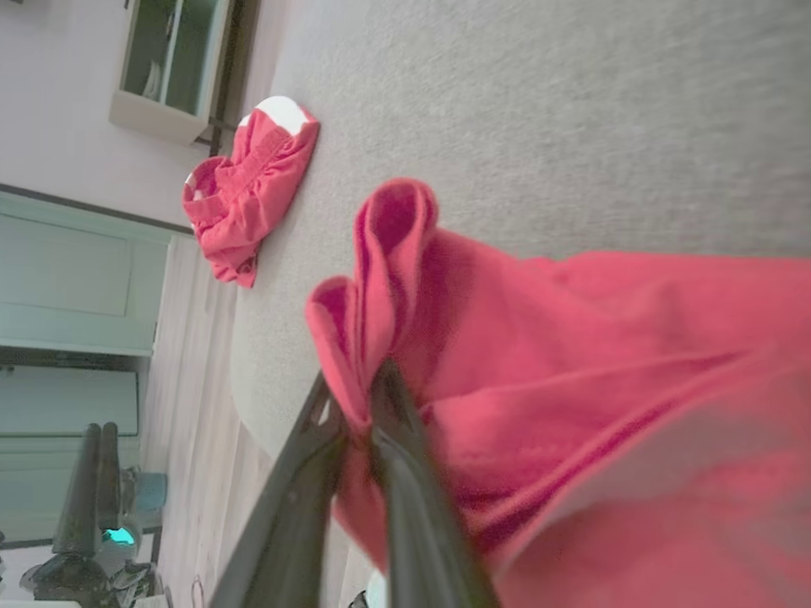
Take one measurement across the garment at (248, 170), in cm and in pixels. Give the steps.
Physical size ~ 15.5 cm
Edges: (207, 259), (282, 97)
Apparent size = sqrt((282 - 207)**2 + (259 - 97)**2) = 179 px
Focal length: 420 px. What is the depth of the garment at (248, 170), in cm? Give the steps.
Distance = focal length * physical size / apparent size = 420 * 15.5 / 179 = 36.4 cm
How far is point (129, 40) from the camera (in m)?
1.63
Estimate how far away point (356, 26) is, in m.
0.28
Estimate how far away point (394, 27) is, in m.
0.24
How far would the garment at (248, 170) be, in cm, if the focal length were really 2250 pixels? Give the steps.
Distance = focal length * physical size / apparent size = 2250 * 15.5 / 179 = 194.8 cm
